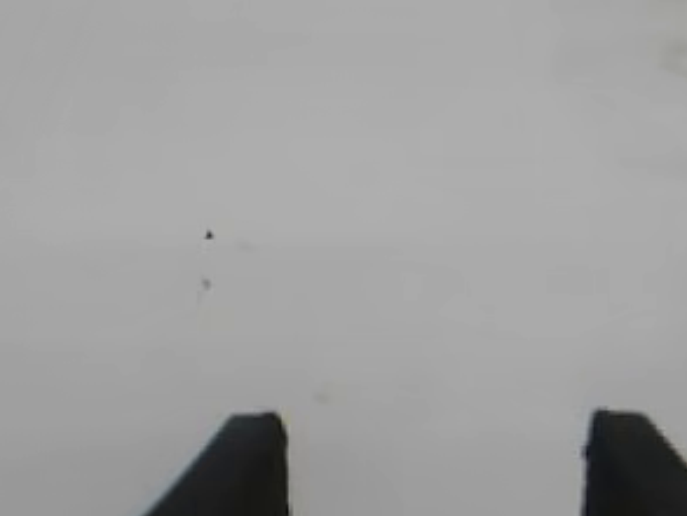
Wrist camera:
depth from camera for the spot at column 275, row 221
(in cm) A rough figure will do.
about 42 cm
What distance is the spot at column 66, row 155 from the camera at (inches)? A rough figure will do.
about 17 in
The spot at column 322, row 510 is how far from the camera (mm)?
about 358 mm
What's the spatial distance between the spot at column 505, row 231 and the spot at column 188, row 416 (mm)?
about 121 mm
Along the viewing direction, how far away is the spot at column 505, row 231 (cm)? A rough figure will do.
about 41 cm
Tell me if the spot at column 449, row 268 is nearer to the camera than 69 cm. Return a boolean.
true
